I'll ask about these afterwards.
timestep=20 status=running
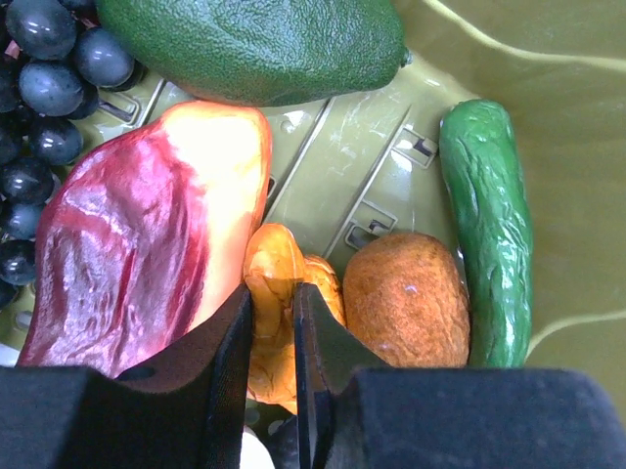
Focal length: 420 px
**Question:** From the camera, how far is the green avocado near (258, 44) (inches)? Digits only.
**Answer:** 4.6

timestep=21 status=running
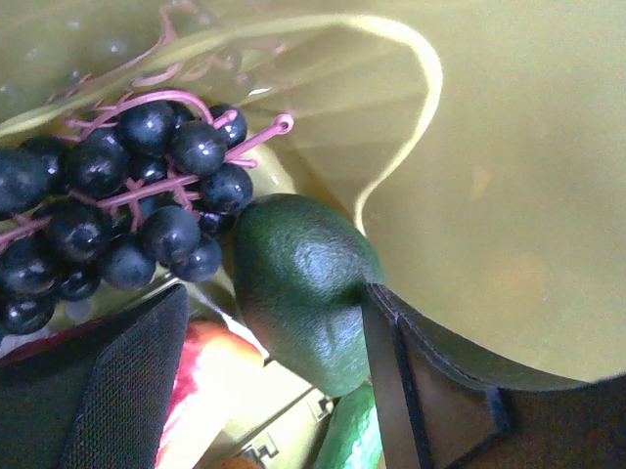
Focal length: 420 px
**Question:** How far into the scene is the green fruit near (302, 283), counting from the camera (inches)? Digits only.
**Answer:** 5.9

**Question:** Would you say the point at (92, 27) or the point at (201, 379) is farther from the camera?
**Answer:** point at (201, 379)

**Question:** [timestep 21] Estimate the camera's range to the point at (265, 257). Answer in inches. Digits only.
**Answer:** 6.0

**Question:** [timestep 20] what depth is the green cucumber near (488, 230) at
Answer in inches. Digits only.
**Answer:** 6.4

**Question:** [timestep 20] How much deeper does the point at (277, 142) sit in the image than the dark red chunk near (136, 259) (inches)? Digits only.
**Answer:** 1.0

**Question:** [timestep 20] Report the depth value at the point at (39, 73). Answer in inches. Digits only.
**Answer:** 5.1

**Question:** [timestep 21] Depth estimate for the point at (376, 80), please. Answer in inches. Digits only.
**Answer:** 4.4

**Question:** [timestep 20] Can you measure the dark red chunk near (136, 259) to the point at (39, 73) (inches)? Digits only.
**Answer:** 2.7

